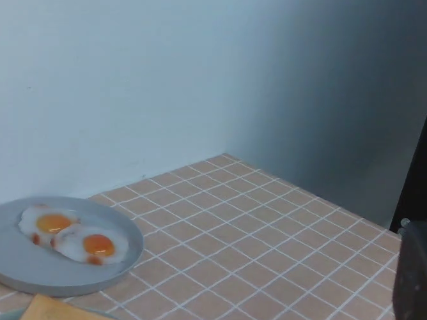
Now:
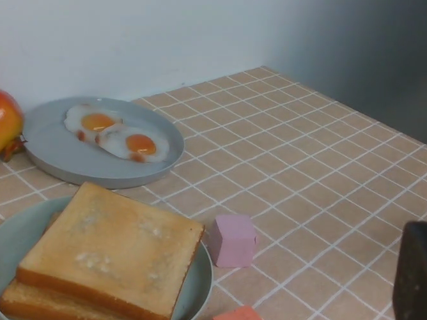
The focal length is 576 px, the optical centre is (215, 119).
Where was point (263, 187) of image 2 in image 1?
[226, 285]
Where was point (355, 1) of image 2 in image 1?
[311, 87]
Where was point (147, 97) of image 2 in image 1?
[107, 192]
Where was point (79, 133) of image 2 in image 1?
[34, 236]
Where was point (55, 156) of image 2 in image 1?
[9, 263]
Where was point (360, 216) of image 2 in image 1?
[325, 312]
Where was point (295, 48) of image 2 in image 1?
[255, 135]
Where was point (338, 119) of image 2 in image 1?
[300, 206]
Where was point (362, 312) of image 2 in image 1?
out of view
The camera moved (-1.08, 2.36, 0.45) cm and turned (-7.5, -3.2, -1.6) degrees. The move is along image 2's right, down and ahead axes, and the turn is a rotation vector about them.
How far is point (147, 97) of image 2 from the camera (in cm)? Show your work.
Same point in image 1: (107, 192)
Lens distortion: small
Without the rotation = (107, 192) rotated by (7.5, 3.2, 1.6) degrees = (140, 113)
Parallax in y = 113 − 97 = 16 px
Pixels from centre = 113 − 119 = -6 px
Depth = (focal length × move down − pixels from centre × move ahead) ÷ parallax = (576 × 2.36 − (-6) × 0.45) ÷ 16 = (1359.36 − (-2.7)) ÷ 16 = 1362.06 ÷ 16 = 85.1 cm
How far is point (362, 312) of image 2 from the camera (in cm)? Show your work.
Same point in image 1: out of view, so can't triangulate
Estimated depth ≈ 52.0 cm
